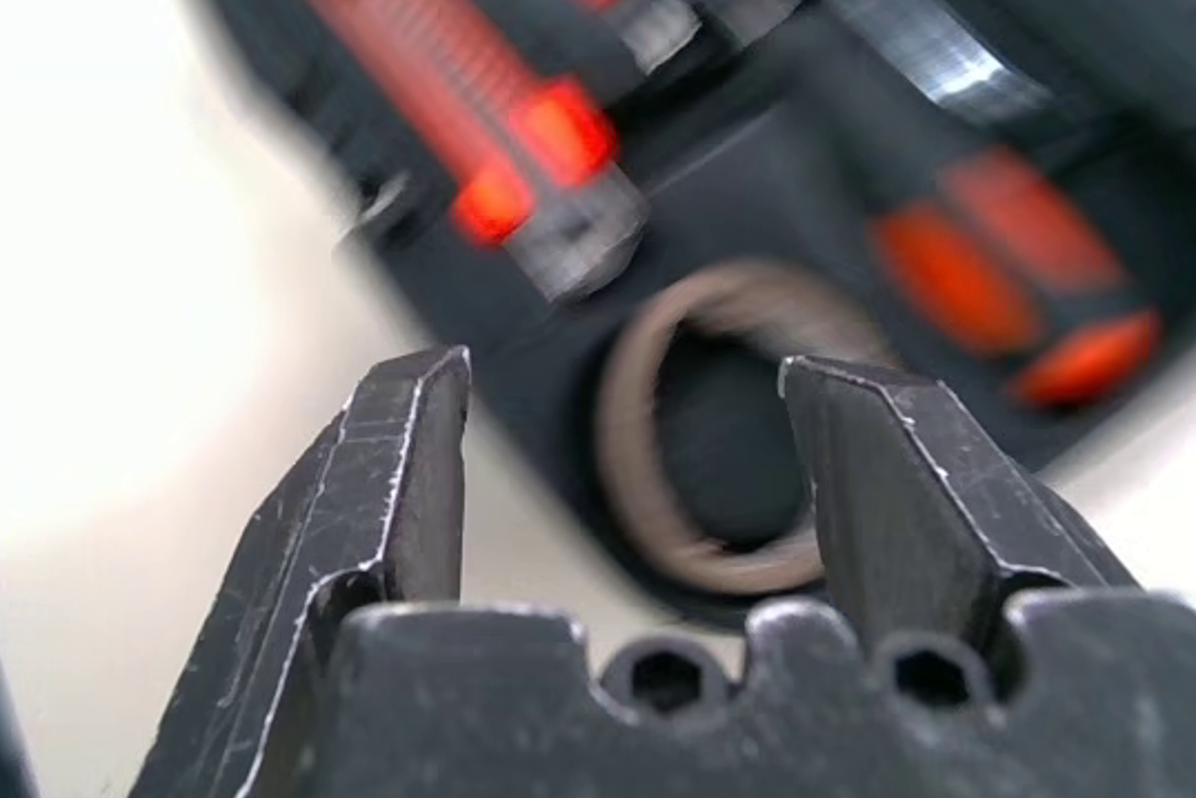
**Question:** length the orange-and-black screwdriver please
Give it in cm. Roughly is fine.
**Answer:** Approx. 8 cm

